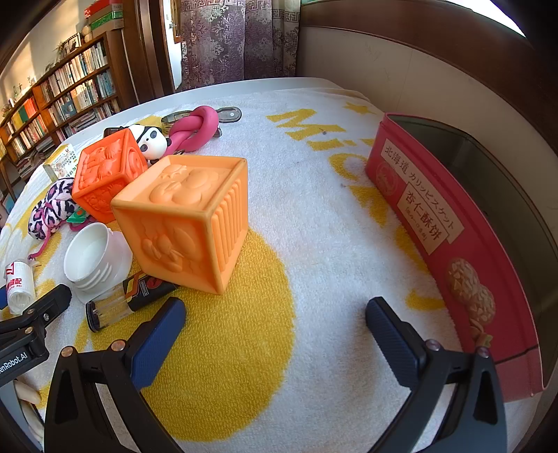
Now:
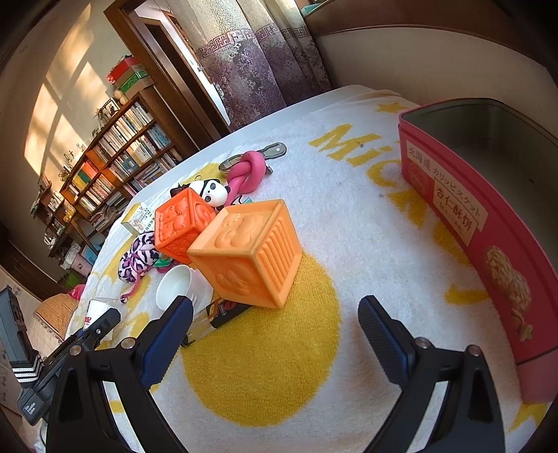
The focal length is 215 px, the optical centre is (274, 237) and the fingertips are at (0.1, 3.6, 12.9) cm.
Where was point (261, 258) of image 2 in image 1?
[213, 224]
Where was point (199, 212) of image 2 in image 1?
[131, 160]
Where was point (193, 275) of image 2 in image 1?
[110, 237]
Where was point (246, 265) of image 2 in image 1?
[190, 231]
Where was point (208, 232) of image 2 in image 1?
[141, 182]
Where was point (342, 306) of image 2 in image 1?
[296, 299]
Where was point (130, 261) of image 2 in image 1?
[42, 212]
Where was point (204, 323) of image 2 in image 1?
[120, 303]
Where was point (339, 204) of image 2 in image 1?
[295, 184]
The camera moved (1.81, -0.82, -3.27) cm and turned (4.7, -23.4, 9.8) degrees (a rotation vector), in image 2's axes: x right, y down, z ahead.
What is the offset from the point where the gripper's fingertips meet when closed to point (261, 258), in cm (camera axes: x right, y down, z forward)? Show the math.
In image 1: (213, 224)
Lens distortion: small
Without the rotation = (213, 224) rotated by (-4.7, 23.4, -9.8) degrees = (302, 245)
Disparity in x = 302 − 261 = 41 px
Pixels from centre = 302 − 274 = 28 px
Depth = (focal length × move right − pixels from centre × move ahead) ÷ disparity = (215 × 1.81 − 28 × (-3.27)) ÷ 41 = (389.15 − (-91.56)) ÷ 41 = 480.71 ÷ 41 = 11.7 cm
Right of the camera = (x − centre x) × depth ÷ focal length = (261 − 274) × 11.7 ÷ 215 = -0.7 cm
Down from the camera = (y − centre y) × depth ÷ focal length = (258 − 237) × 11.7 ÷ 215 = 1.1 cm
From the fingertips = (right, down, depth) − fingertips = (-0.7, 1.1, 11.7) − (0.1, 3.6, 12.9) = (-0.8, -2.5, -1.2) cm
Between the fingers? no
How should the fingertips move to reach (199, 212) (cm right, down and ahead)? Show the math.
In image 1: (131, 160)
Lens distortion: too large to triangulate
Depth by eye ≈ 20.4 cm
Right of the camera ≈ -7.4 cm
Down from the camera ≈ -2.6 cm
From the fingertips = (right, down, depth) − fingertips = (-7.4, -2.6, 20.4) − (0.1, 3.6, 12.9) = (-7.5, -6.2, 7.5) cm
Between the fingers? no
